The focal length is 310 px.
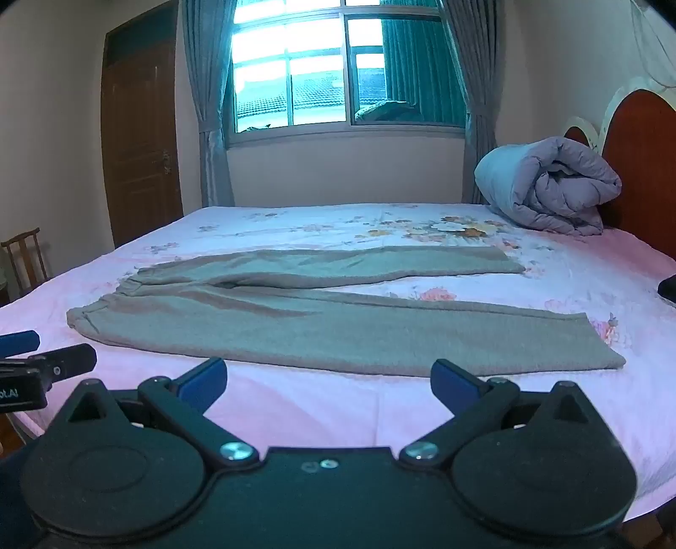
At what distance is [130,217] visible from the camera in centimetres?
218.2

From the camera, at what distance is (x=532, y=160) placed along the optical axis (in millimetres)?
808

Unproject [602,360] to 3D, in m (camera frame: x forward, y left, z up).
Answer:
(0.290, -0.342, -0.088)

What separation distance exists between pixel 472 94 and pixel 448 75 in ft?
1.06

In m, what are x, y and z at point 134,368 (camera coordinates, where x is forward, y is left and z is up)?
(0.333, 0.254, -0.098)

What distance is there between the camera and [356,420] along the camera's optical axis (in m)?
0.27

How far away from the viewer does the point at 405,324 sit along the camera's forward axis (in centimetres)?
41.6

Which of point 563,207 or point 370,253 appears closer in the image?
point 370,253

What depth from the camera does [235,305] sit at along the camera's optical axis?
0.49 m

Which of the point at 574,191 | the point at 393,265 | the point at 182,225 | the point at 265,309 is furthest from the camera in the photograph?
the point at 182,225

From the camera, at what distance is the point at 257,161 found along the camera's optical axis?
1916 millimetres

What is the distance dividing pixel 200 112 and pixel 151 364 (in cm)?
199.3

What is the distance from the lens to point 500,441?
0.183 ft

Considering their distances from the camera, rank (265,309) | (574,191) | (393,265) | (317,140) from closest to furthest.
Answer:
(265,309) < (393,265) < (574,191) < (317,140)

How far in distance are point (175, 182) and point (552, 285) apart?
2.35 meters

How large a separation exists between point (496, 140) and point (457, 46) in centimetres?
65.8

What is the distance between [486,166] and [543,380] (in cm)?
119.1

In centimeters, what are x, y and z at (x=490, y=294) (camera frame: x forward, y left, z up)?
(48.1, -25.7, -0.5)

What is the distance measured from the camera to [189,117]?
1.82 m

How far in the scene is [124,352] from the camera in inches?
14.51

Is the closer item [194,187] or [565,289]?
[565,289]

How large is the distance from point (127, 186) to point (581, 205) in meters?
2.89

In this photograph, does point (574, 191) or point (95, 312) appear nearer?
point (95, 312)
